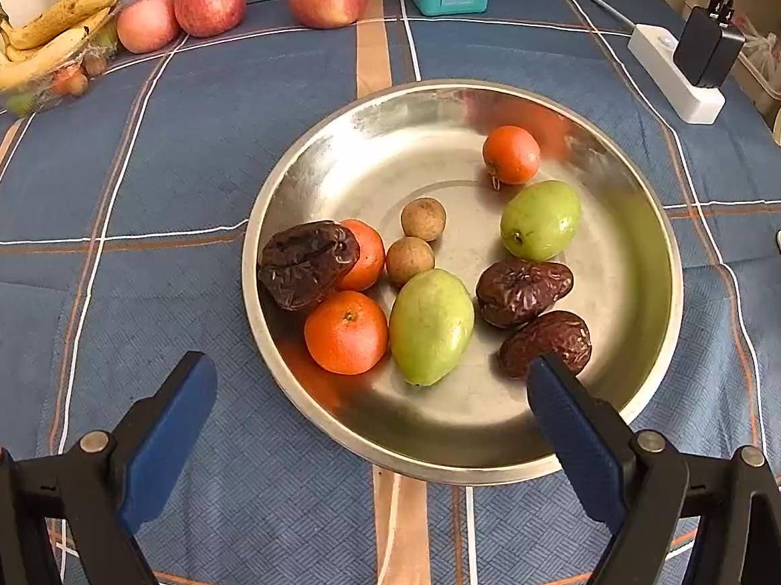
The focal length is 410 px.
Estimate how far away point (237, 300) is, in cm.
22.1
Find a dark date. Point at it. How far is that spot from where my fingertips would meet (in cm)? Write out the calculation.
Where the fingertips would meet: pixel (372, 356), depth ~ 12.9 cm
Dark date: pixel (305, 262), depth ~ 17.4 cm
Forward = object depth - fingertip depth = 17.4 - 12.9 = 4.5 cm
Right of the fingertips ~ -2.8 cm
Down from the fingertips ~ -2.8 cm
Straight-line distance = sqrt(forward**2 + right**2 + down**2) = sqrt(4.5**2 + (-2.8)**2 + (-2.8)**2) = 6.0 cm
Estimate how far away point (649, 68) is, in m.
0.300
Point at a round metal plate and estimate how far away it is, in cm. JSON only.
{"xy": [402, 144], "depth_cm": 26.2}
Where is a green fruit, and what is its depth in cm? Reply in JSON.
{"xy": [539, 220], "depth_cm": 19.5}
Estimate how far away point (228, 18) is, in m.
0.354
